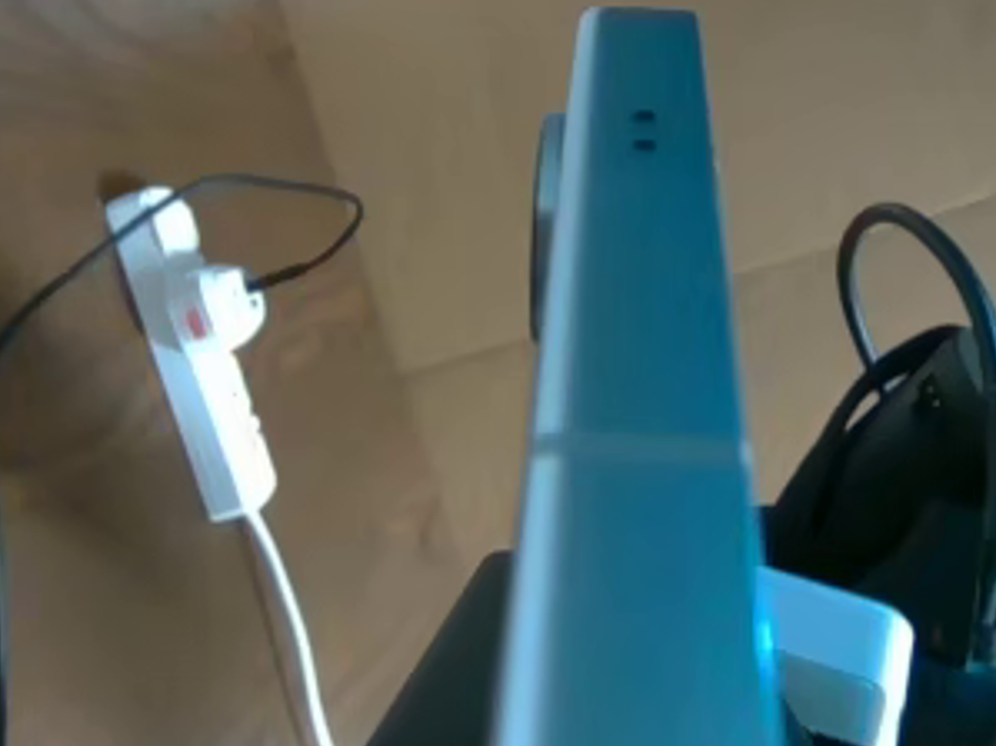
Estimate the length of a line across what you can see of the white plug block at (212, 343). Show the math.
Physical size ≈ 19.4 cm
Endpoints: (166, 210), (268, 502)
Apparent size = √((268 − 166)² + (502 − 210)²) = 309 px
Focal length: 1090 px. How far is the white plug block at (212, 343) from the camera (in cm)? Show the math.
Distance = focal length × physical size / apparent size = 1090 × 19.4 / 309 = 68.4 cm
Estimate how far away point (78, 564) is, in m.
0.525
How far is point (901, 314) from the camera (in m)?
1.011
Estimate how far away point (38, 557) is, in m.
0.500
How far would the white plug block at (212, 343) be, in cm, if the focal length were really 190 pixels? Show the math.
Distance = focal length × physical size / apparent size = 190 × 19.4 / 309 = 11.9 cm
